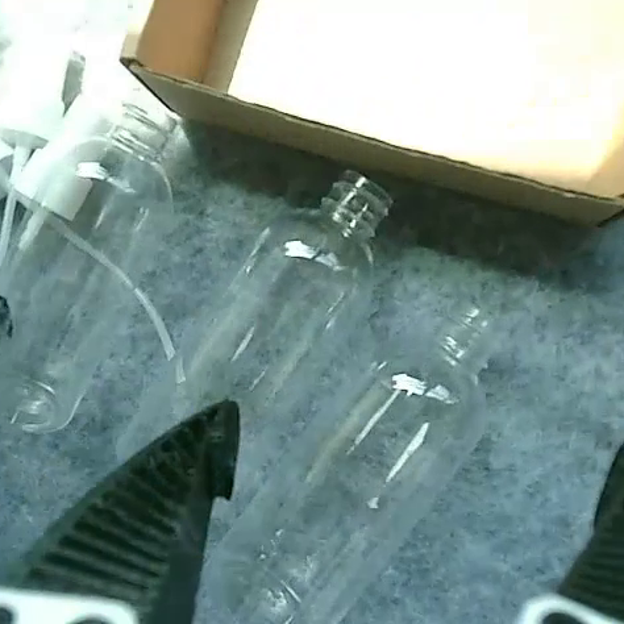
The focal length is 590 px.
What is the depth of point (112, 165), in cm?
22.4
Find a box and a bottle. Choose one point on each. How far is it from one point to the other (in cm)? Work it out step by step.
Box: pixel (543, 103), depth ≈ 18.9 cm
Bottle: pixel (323, 525), depth ≈ 19.8 cm
Offset across the image ≈ 15.4 cm
Depth offset = 19.8 − 18.9 = 0.9 cm
Distance = √(offset across the image² + depth offset²) = √(15.4² + 0.9²) = 15.4 cm
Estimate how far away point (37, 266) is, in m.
0.229
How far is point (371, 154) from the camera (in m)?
0.174
